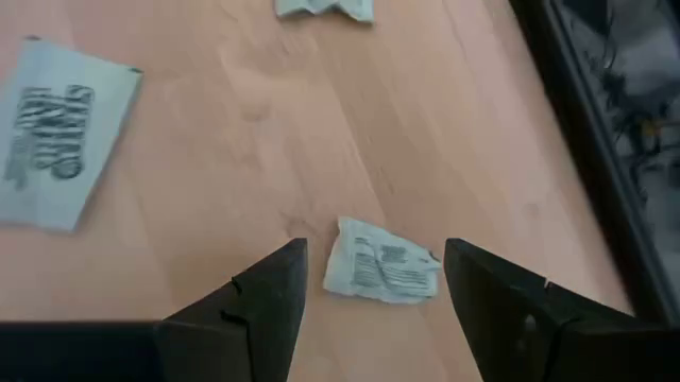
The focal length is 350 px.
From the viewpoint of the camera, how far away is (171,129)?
5.11 inches

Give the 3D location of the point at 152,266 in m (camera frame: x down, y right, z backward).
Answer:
(0.025, -0.065, -0.119)

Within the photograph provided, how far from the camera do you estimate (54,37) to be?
4.68 inches

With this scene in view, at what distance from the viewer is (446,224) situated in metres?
0.178

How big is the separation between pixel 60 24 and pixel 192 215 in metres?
0.081

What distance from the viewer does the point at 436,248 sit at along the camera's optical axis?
0.564ft

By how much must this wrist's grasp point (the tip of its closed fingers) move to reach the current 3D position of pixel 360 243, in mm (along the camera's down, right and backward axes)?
(4, -2, -45)

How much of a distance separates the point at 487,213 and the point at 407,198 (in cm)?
5.3

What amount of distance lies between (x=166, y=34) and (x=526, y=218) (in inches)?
8.15

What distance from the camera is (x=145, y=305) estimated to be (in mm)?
116

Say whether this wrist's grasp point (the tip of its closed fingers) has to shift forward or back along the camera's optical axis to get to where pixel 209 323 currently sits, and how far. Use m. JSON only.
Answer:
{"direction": "back", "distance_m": 0.051}

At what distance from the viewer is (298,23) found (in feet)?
0.530

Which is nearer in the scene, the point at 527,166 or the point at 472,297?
the point at 472,297

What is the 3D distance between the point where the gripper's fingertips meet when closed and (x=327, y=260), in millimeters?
42

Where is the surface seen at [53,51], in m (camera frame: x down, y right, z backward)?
(-0.049, -0.099, -0.118)

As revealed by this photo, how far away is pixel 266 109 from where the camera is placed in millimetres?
147

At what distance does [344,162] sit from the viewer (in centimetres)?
15.9

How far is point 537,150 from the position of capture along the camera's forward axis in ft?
0.722

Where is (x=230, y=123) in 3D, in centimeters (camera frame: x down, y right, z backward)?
(-2.8, -4.5, -14.0)

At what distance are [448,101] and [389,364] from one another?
0.460 feet

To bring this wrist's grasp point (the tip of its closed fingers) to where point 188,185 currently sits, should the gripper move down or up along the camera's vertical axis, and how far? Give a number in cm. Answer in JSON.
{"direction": "up", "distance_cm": 2.2}

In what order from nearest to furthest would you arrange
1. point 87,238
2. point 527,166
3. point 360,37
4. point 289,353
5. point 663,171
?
1. point 289,353
2. point 87,238
3. point 360,37
4. point 527,166
5. point 663,171

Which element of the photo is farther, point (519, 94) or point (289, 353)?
point (519, 94)

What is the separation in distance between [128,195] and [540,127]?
0.236 metres

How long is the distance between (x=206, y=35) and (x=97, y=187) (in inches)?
2.90

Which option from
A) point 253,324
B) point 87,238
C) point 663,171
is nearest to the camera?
point 253,324

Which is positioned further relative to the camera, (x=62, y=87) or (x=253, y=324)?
(x=62, y=87)
